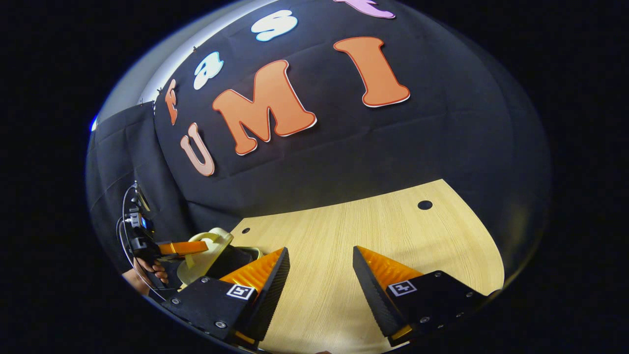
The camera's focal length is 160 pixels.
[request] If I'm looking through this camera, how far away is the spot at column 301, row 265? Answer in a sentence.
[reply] Measured from the camera, the spot at column 301, row 265 is 42.0 cm away.
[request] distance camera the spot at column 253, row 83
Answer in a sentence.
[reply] The picture puts the spot at column 253, row 83 at a depth of 40.1 cm.
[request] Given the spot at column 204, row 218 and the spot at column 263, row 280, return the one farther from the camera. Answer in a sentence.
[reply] Ranking the spot at column 204, row 218 and the spot at column 263, row 280 by depth, the farther comes out as the spot at column 204, row 218.
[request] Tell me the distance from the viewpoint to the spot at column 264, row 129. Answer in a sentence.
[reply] From where the picture was taken, the spot at column 264, row 129 is about 49.1 cm away.
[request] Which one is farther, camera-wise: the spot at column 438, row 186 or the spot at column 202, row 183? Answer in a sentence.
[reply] Comparing the spot at column 438, row 186 with the spot at column 202, row 183, the object at greater depth is the spot at column 202, row 183.
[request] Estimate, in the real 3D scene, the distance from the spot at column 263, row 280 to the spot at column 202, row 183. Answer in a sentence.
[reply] The direct distance between the spot at column 263, row 280 and the spot at column 202, row 183 works out to 89.0 cm.
